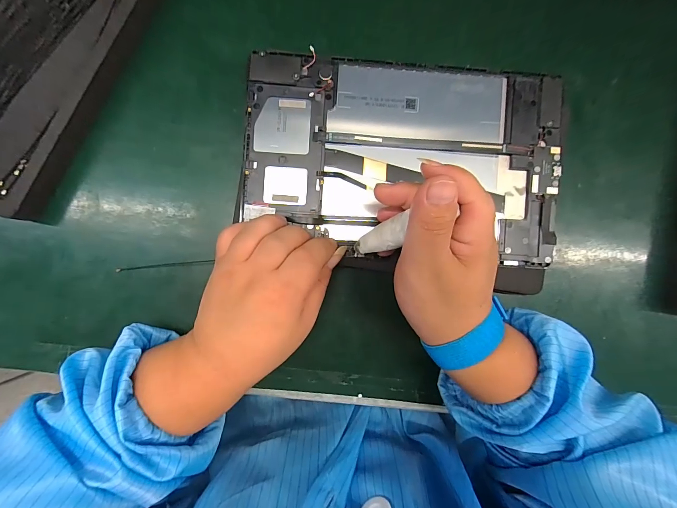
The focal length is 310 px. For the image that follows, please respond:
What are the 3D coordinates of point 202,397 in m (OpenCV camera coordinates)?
(-0.084, 0.089, 0.193)

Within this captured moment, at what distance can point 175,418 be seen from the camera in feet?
0.626

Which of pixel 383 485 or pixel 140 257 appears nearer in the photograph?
pixel 383 485

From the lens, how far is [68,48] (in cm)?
23.4

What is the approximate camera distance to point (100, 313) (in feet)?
0.825

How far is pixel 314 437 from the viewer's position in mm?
231

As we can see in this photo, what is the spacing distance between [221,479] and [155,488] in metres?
0.037

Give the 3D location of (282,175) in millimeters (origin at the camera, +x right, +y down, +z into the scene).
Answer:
(-42, -59, 234)

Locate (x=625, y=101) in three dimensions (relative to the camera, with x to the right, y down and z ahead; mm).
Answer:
(253, -135, 274)

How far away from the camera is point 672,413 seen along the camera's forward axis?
0.280 meters

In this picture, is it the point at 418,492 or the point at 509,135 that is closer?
the point at 418,492

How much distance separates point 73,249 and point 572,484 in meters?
0.376

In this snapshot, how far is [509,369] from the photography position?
0.612 feet

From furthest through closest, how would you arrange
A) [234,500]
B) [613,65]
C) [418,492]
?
[613,65] → [418,492] → [234,500]

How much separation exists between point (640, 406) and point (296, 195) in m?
0.261

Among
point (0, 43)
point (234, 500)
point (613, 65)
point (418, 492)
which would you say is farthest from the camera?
point (613, 65)

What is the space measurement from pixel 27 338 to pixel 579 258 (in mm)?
464

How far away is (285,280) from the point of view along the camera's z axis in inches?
7.42

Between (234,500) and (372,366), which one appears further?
(372,366)

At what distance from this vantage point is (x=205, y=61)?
0.251 m

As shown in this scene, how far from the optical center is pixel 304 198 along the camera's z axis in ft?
0.771

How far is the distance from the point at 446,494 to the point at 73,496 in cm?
21.5

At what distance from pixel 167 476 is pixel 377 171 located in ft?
0.781
